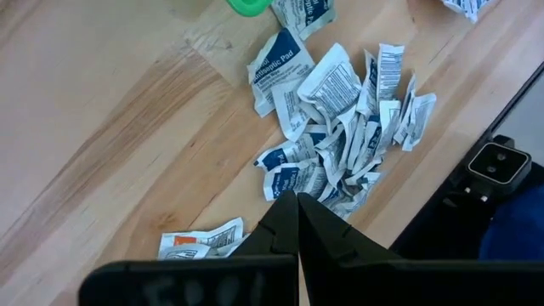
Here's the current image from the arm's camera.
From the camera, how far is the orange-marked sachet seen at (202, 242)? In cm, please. 20.0 cm
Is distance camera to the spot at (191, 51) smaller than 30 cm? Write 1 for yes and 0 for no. 1
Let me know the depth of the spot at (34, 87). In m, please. 0.129 m
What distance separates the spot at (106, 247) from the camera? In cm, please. 17.4 cm
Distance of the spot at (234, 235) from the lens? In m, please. 0.212 m
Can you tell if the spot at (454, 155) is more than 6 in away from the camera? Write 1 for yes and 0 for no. 1
